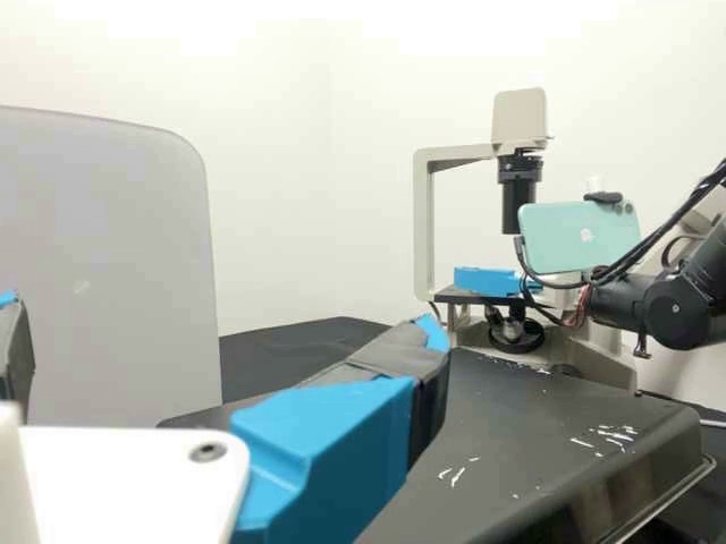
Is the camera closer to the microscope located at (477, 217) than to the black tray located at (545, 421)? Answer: Nope
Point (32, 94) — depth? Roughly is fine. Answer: 0.93 meters
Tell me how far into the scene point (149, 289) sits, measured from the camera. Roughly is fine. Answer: 0.43 meters
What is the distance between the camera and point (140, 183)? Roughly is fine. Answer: 0.42 meters
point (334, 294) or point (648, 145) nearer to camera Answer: Point (648, 145)
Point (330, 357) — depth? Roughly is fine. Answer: 0.97 meters
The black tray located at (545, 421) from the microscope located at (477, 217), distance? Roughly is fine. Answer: 0.73 meters
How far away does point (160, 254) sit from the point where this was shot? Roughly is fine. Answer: 0.43 meters
